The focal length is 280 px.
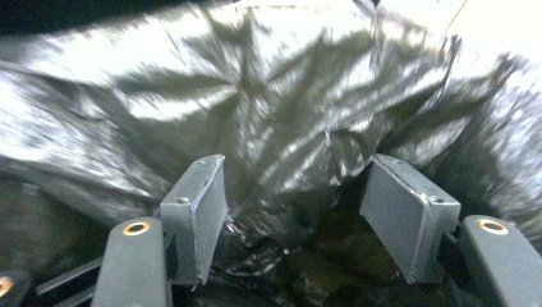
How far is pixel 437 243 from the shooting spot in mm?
74

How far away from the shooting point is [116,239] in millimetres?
63

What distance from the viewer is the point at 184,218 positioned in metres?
0.07

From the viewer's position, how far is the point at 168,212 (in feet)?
0.24
